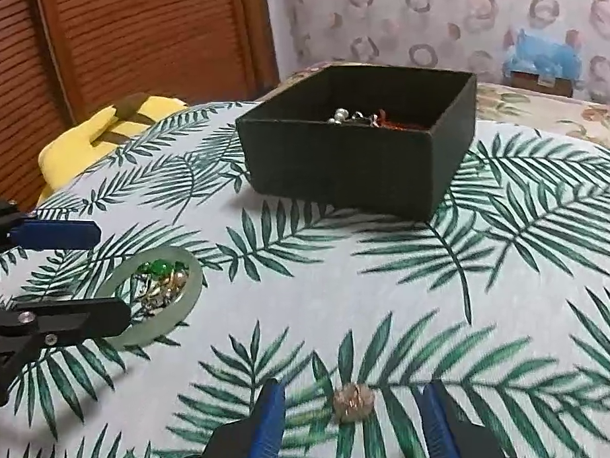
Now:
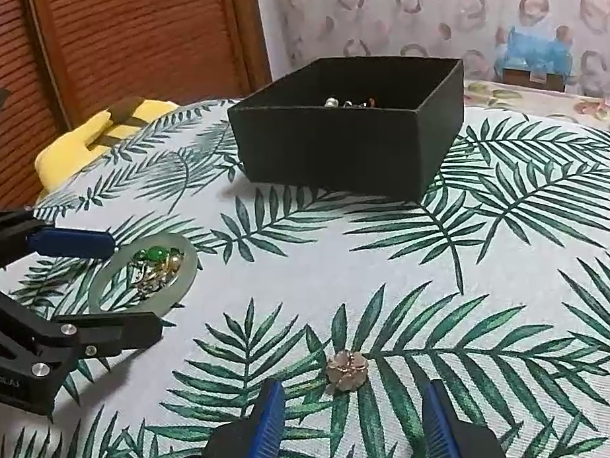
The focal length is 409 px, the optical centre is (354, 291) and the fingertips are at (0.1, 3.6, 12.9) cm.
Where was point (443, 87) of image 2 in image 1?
[456, 105]
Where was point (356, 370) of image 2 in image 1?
[362, 403]
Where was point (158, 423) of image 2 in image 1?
[163, 447]
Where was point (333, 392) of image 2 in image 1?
[339, 422]
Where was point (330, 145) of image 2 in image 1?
[339, 161]
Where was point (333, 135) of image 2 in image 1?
[343, 151]
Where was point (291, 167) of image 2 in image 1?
[299, 181]
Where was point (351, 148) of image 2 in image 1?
[361, 165]
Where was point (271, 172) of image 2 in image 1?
[278, 185]
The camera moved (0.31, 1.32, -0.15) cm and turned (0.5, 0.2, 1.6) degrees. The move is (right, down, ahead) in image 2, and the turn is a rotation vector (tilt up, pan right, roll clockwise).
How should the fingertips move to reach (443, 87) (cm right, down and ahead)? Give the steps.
In image 1: (456, 105)
Lens distortion: too large to triangulate
Depth ≈ 22.4 cm
Right of the camera ≈ 5.4 cm
Down from the camera ≈ -12.4 cm
Offset = (right, down, depth) - fingertips = (5.4, -12.4, 22.4) - (0.1, 3.6, 12.9) = (5.3, -16.0, 9.5) cm
Would the fingertips close on that exact spot? no
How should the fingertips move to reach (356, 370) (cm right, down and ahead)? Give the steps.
In image 1: (362, 403)
Lens distortion: small
Without the rotation = (362, 403) rotated by (-0.5, -0.2, -1.6) degrees = (364, 407)
Parallax in y = 407 - 370 = 37 px
Pixels from centre = 407 - 291 = 116 px
Depth = (focal length × move down - pixels from centre × move ahead) / parallax = (409 × 1.32 - 116 × (-0.15)) / 37 = (539.88 - (-17.4)) / 37 = 557.28 / 37 = 15.1 cm
Right of the camera = (x - centre x) × depth / focal length = (356 - 354) × 15.1 / 409 = 0.1 cm
Down from the camera = (y - centre y) × depth / focal length = (370 - 291) × 15.1 / 409 = 2.9 cm
Offset = (right, down, depth) - fingertips = (0.1, 2.9, 15.1) - (0.1, 3.6, 12.9) = (0.0, -0.7, 2.2) cm
Would the fingertips close on that exact spot? no
